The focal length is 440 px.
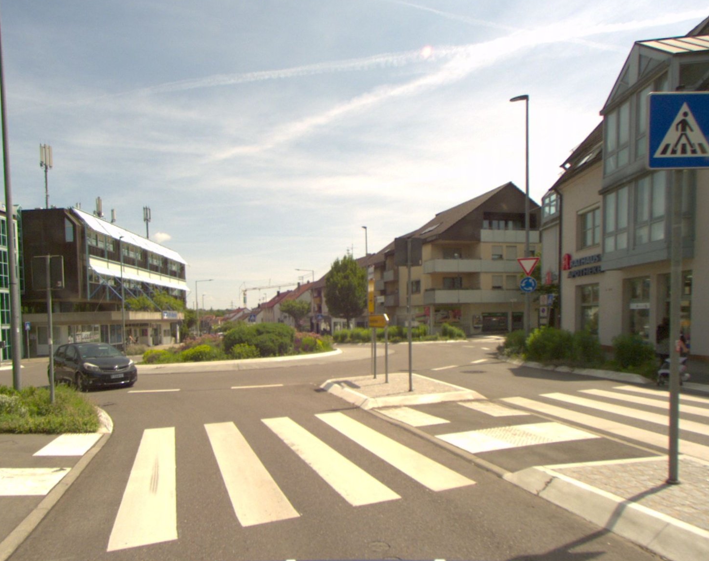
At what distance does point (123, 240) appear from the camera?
46164 mm

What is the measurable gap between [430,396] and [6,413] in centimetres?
817

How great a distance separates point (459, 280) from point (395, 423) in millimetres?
35634

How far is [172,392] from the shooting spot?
469 inches

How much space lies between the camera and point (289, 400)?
34.9ft

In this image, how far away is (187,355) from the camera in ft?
68.3

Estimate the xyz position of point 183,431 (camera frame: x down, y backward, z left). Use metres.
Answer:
(2.68, -7.24, 3.09)

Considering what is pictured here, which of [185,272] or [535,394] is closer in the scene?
[535,394]

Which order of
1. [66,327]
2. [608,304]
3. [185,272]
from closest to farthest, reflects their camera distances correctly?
[608,304]
[66,327]
[185,272]

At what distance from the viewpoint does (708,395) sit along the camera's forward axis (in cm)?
974

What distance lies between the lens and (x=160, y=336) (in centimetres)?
4884

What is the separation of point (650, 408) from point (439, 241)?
34.3 meters

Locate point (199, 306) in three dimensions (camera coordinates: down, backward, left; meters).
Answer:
(4.36, -72.96, 27.24)

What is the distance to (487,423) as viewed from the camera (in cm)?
735

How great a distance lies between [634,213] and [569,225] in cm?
604

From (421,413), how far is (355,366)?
10.0 m

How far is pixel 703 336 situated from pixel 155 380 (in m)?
17.5

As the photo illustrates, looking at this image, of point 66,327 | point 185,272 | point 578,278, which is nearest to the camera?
point 578,278

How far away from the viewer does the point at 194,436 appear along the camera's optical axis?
22.5ft

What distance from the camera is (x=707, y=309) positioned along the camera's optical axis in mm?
14350

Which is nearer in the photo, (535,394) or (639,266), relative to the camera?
(535,394)

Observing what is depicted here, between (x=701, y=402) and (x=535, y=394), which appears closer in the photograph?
(x=701, y=402)

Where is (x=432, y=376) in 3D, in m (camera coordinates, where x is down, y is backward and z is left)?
(3.11, -14.36, -2.35)
